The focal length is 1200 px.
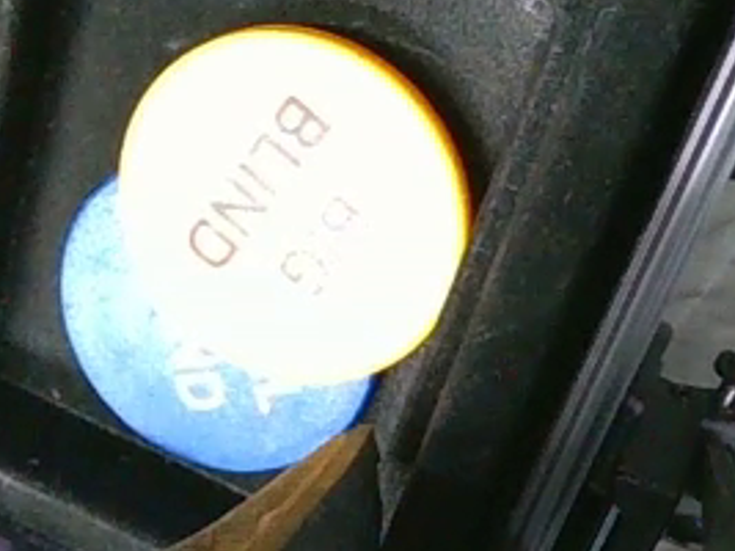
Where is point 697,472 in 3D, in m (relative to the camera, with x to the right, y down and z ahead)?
(0.038, 0.023, 0.132)

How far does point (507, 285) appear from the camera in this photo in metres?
0.126

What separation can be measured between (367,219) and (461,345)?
1.26 inches

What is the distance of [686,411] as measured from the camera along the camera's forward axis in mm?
134

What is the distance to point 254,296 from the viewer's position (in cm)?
16.9

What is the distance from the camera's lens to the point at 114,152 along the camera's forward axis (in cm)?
17.8

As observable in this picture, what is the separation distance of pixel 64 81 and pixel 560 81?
80 millimetres

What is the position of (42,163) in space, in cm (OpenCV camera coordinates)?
(-4.5, -1.6, 18.2)

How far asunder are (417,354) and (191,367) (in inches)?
1.40

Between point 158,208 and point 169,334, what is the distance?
0.067 ft

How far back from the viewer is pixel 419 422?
14.5 cm

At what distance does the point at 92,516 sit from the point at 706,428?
92 millimetres

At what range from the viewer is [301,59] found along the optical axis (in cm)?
15.5

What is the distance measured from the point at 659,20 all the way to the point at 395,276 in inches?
2.31

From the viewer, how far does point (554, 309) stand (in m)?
0.125

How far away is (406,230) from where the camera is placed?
0.516 feet

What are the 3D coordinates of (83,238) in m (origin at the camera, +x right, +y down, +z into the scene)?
(-0.039, -0.005, 0.181)

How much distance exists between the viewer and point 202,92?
16.2 centimetres
